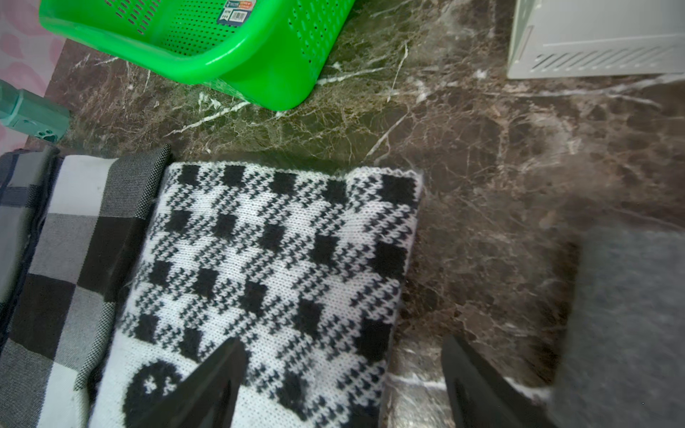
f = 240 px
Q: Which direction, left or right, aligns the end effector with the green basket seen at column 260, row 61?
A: Left, that's it.
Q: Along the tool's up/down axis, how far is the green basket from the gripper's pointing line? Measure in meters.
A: It's 0.103 meters up.
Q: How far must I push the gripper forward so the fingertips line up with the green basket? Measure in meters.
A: Estimated 0.131 meters.
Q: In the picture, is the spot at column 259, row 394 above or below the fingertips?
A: The spot at column 259, row 394 appears below the fingertips in the picture.
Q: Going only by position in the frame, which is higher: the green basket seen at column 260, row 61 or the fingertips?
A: In the frame, the green basket seen at column 260, row 61 appears higher than the fingertips.
